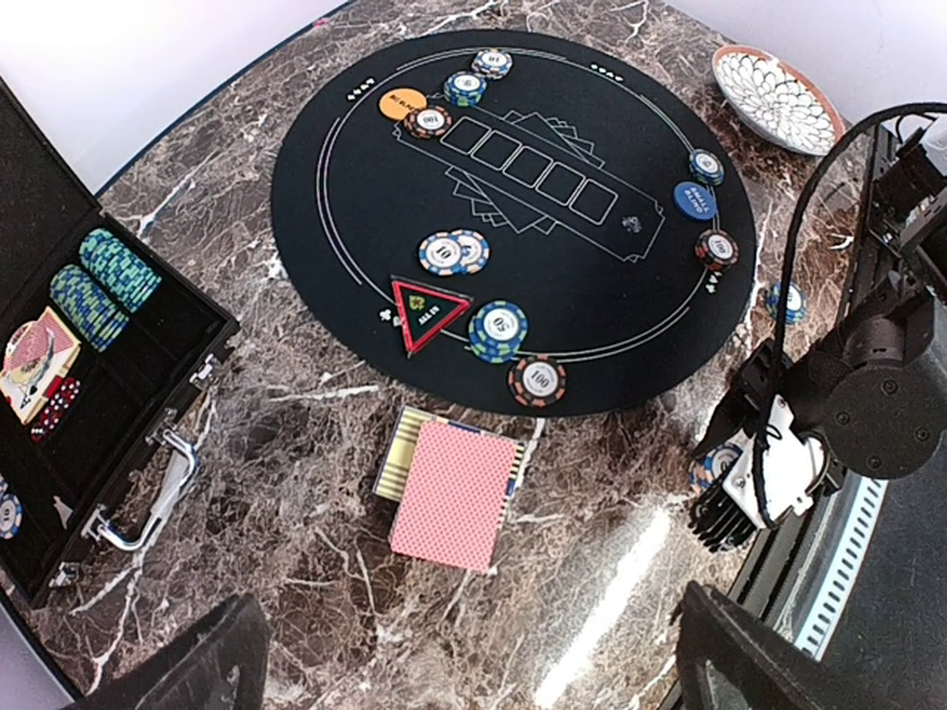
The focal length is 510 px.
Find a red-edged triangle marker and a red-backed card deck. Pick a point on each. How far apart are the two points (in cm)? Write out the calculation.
Red-edged triangle marker: at (429, 309), depth: about 39.5 cm
Red-backed card deck: at (455, 491), depth: about 31.8 cm
Offset in the image plane: about 12.5 cm
Depth offset = 39.5 - 31.8 = 7.7 cm
Straight-line distance = sqrt(offset in the image plane^2 + depth offset^2) = sqrt(12.5^2 + 7.7^2) = 14.7 cm
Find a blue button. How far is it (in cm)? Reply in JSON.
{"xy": [696, 200], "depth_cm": 45.4}
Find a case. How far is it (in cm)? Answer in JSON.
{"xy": [142, 383], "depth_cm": 34.6}
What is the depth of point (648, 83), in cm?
52.5
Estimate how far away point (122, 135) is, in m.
0.434
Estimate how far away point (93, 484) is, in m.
0.298
